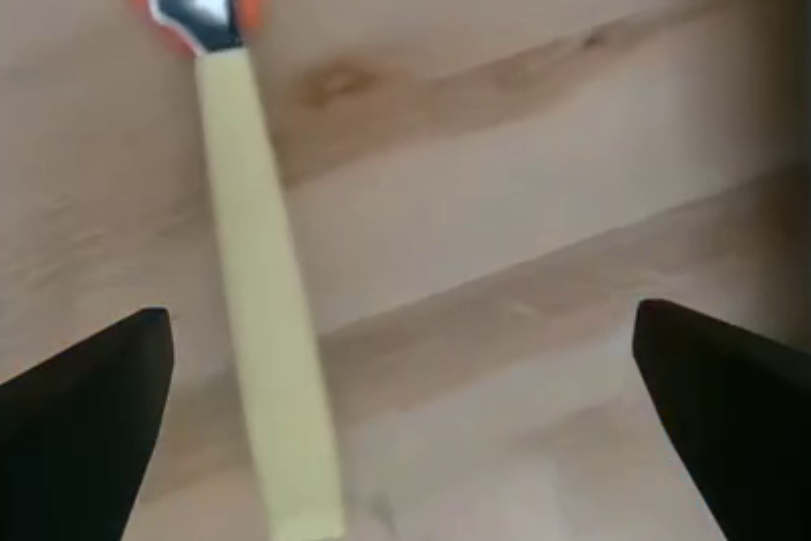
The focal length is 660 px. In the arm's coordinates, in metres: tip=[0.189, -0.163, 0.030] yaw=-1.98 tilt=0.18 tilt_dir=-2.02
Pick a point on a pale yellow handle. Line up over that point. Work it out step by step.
Pale yellow handle: at (245, 227)
Spot straight below the gripper: (335, 205)
Error right in the image ≈ -0.023 m
Error up in the image ≈ 0.002 m
Image right, in the arm's axes = (cos(yaw), sin(yaw)) = (cos(-1.98), sin(-1.98)) = (-0.398, -0.917)
Image up, in the arm's axes = (-sin(yaw), cos(yaw)) = (0.917, -0.398)
Move = error right × image right + error up × image up = -0.023 × (-0.398, -0.917) + 0.002 × (0.917, -0.398) = (0.011, 0.020) m
Target = tip + move = (0.189, -0.163) + (0.011, 0.020) = (0.200, -0.143) m
Distance to move = √(0.011² + 0.020²) = 0.023 m
Lined up before moving (within 0.02 m)? 0.023 ≥ 0.02, so no
